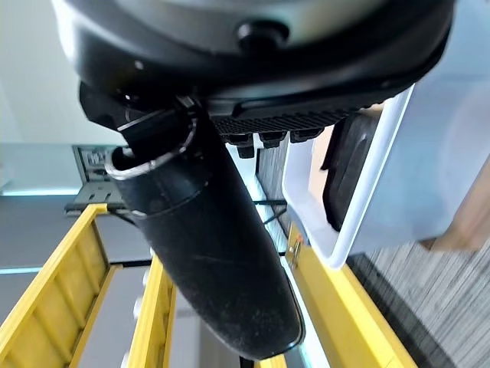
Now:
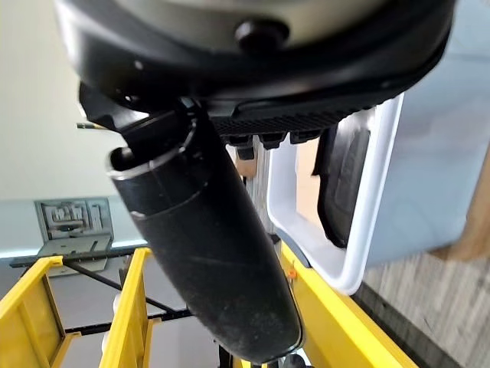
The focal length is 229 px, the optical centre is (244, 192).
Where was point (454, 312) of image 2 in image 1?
[434, 290]
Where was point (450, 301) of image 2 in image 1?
[433, 281]
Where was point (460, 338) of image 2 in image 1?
[435, 312]
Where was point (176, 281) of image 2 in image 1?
on the gripper
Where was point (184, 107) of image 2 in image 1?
on the gripper
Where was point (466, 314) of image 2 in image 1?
[444, 294]
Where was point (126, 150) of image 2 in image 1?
on the gripper
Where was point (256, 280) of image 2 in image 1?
on the gripper
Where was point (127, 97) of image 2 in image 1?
on the gripper
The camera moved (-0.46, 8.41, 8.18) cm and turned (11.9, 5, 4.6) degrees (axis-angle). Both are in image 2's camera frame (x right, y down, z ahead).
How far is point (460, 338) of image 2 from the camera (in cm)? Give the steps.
Match in image 1: (435, 312)
Lens distortion: too large to triangulate
Depth by eye ≈ 61.0 cm
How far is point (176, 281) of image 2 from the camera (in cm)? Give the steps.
Match in image 1: it moves with the camera, so can't triangulate
Depth by eye ≈ 7.2 cm
